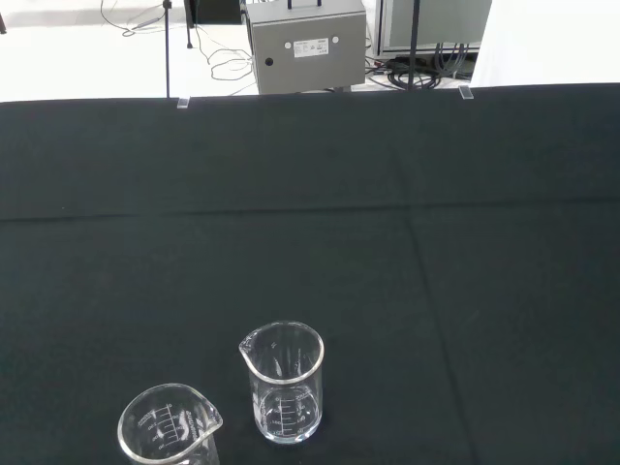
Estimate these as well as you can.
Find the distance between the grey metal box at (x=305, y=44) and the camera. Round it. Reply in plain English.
Its depth is about 203 cm.
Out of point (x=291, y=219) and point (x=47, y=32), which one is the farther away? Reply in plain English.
It would be point (x=47, y=32).
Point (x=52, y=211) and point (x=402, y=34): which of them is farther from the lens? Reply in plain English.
Point (x=402, y=34) is farther.
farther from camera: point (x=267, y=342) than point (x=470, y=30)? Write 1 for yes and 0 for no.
0
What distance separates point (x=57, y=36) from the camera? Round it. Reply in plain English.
281 cm, roughly.
